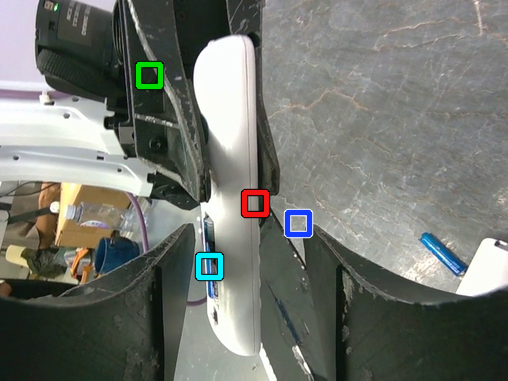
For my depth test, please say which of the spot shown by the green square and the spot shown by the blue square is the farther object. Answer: The spot shown by the blue square.
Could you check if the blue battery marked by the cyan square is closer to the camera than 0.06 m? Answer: No.
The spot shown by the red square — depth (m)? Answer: 0.124 m.
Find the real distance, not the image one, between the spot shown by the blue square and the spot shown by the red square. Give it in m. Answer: 0.287 m.
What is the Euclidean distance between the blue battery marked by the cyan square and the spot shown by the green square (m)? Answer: 0.101 m.
